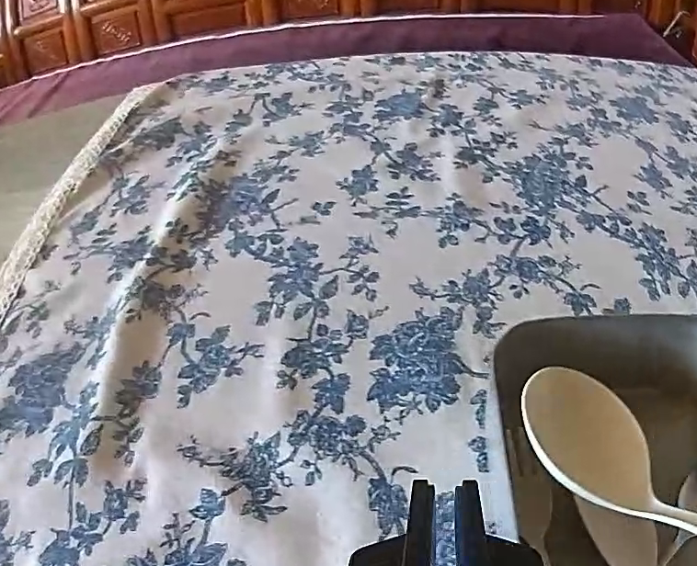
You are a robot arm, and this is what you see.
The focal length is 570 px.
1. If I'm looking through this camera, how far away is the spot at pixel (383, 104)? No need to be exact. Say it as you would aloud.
Fifty-two centimetres.
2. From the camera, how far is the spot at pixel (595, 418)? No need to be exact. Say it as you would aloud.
Twenty centimetres.
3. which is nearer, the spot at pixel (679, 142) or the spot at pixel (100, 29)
The spot at pixel (679, 142).
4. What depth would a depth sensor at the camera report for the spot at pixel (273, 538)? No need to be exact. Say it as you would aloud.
Twenty-three centimetres.
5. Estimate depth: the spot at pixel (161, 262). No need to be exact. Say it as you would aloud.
Thirty-seven centimetres.
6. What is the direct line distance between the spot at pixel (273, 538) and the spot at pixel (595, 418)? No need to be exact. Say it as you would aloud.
Fourteen centimetres.
